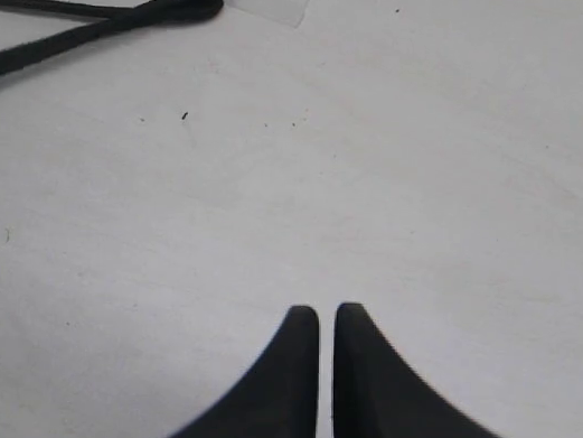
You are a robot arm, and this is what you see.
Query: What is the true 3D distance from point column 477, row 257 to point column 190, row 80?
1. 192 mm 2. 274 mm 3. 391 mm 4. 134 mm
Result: 1. 192 mm
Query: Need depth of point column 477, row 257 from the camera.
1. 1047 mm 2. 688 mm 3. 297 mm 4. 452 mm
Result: 3. 297 mm
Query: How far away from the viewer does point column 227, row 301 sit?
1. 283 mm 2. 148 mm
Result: 1. 283 mm
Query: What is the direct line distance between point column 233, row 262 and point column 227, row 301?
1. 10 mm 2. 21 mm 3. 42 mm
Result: 2. 21 mm
